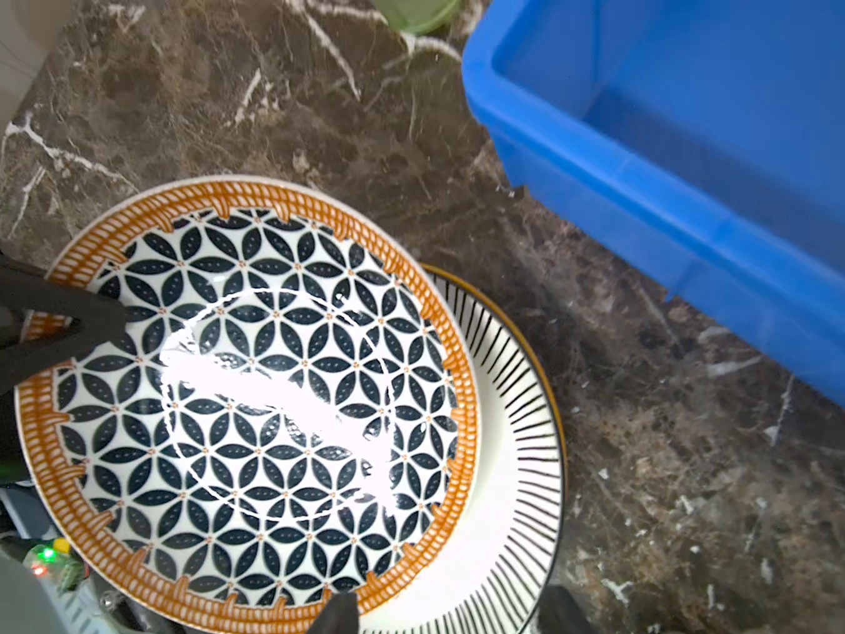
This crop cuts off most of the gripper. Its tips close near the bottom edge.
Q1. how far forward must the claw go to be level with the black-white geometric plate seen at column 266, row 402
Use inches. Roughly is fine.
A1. 5 inches

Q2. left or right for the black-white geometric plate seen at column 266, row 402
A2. left

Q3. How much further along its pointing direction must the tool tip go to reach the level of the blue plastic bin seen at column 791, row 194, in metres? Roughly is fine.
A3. 0.15 metres

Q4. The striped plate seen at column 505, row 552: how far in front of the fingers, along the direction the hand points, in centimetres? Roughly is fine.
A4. 8 centimetres

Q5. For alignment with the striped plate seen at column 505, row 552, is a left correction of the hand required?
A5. no

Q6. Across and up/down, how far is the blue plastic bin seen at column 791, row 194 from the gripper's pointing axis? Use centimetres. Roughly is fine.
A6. right by 16 centimetres, then up by 7 centimetres

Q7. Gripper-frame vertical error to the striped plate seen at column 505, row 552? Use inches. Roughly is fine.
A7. down by 3 inches

